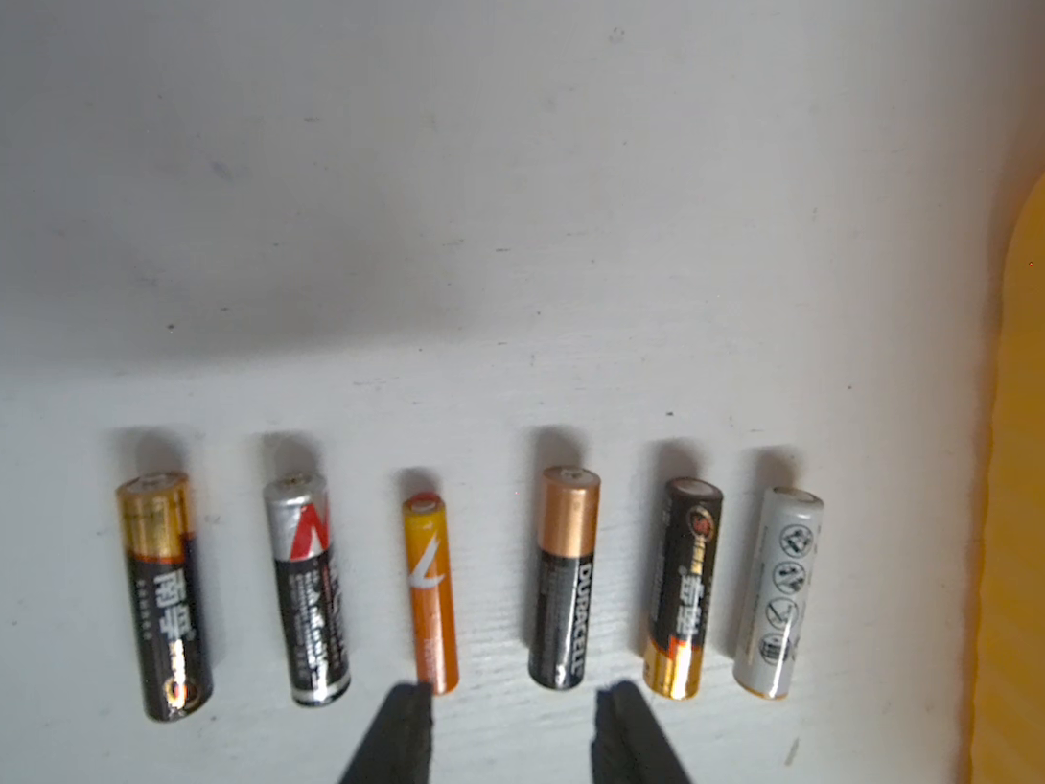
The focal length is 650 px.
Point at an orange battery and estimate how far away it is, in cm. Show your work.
Location: (428, 532)
Edge pixels: (423, 492), (438, 693)
Size in the image = √((438 − 423)² + (693 − 492)²) = 202 px
Actual size ≈ 4.5 cm
Depth = focal length × actual size ÷ size in the image = 650 × 4.5 ÷ 202 = 14.5 cm
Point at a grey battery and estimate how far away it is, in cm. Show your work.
Location: (792, 508)
Edge pixels: (760, 696), (796, 489)
Size in the image = √((796 − 760)² + (696 − 489)²) = 210 px
Actual size ≈ 5.0 cm
Depth = focal length × actual size ÷ size in the image = 650 × 5.0 ÷ 210 = 15.5 cm
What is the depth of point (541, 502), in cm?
15.8
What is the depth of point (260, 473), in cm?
14.7
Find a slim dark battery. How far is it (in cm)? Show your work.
Location: (153, 500)
Edge pixels: (150, 475), (182, 716)
Size in the image = √((182 − 150)² + (716 − 475)²) = 243 px
Actual size ≈ 5.0 cm
Depth = focal length × actual size ÷ size in the image = 650 × 5.0 ÷ 243 = 13.4 cm
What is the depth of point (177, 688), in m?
0.14
